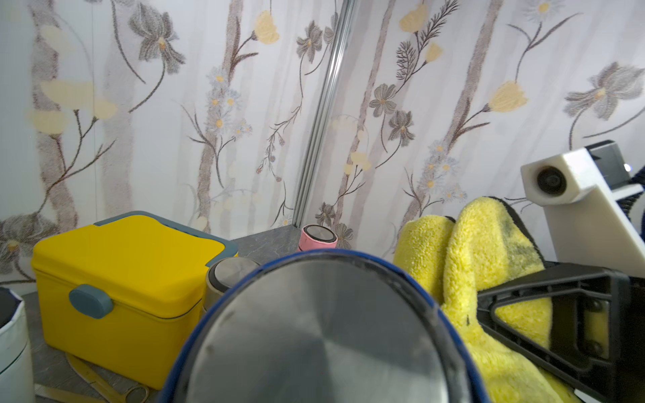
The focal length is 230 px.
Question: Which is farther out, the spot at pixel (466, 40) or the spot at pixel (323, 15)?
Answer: the spot at pixel (323, 15)

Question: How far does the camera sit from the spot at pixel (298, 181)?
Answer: 91.3 cm

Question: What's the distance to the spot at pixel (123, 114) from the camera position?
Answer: 43.1 cm

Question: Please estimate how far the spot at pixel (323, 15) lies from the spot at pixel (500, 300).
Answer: 86.7 cm

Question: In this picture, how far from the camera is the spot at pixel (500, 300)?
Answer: 14.3 cm

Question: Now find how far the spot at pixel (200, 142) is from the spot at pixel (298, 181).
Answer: 40.9 cm

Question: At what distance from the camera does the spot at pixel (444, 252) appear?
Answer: 14.8 cm

